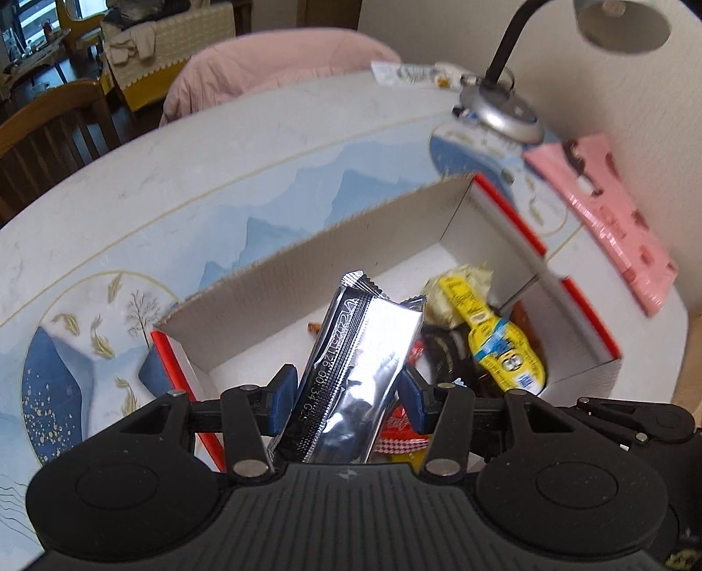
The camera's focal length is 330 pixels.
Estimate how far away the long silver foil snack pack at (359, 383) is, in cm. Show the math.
Real span ≈ 4.1 cm
Endpoints: (308, 361), (392, 397)
Span in the image = √((392 - 308)² + (397 - 361)²) = 91 px
Distance = focal length × real span / span in the image = 330 × 4.1 / 91 = 14.9 cm
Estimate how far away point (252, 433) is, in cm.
7.4
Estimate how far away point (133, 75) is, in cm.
113.0
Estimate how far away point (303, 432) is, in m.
0.131
